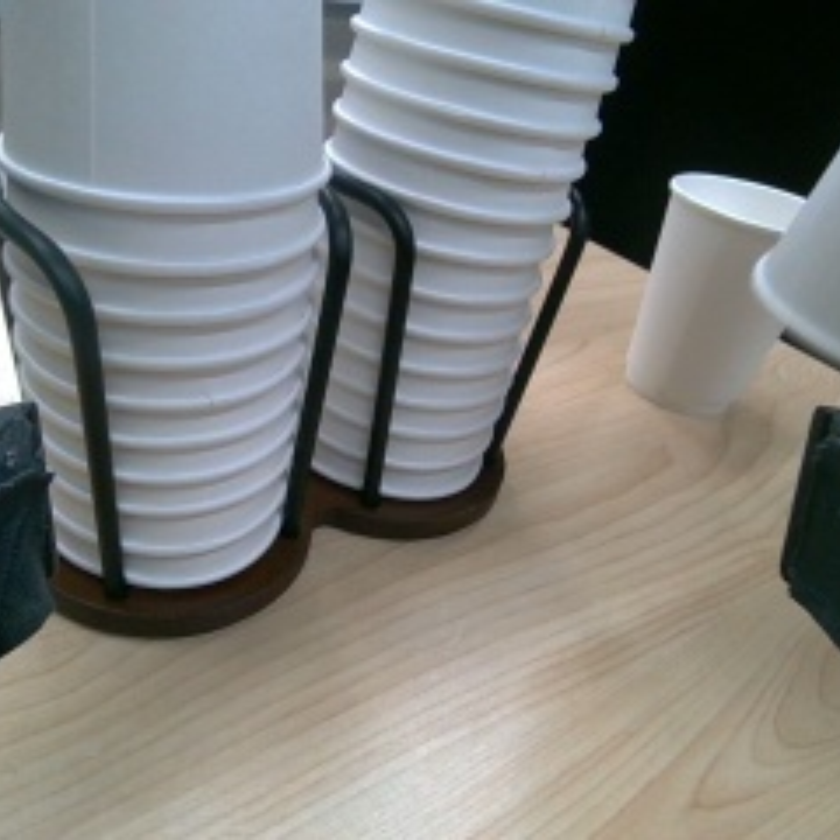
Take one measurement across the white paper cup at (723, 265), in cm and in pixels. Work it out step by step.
Physical size ≈ 12.8 cm
Endpoints: (685, 409), (745, 183)
Size in the image = √((745 − 685)² + (409 − 183)²) = 234 px
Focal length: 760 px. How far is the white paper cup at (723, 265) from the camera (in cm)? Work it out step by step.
Depth = focal length × physical size ÷ size in the image = 760 × 12.8 ÷ 234 = 41.6 cm
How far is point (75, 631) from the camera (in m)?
0.240
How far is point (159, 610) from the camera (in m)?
0.236
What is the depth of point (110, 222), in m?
0.172
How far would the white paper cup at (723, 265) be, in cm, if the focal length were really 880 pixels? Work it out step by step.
Depth = focal length × physical size ÷ size in the image = 880 × 12.8 ÷ 234 = 48.1 cm
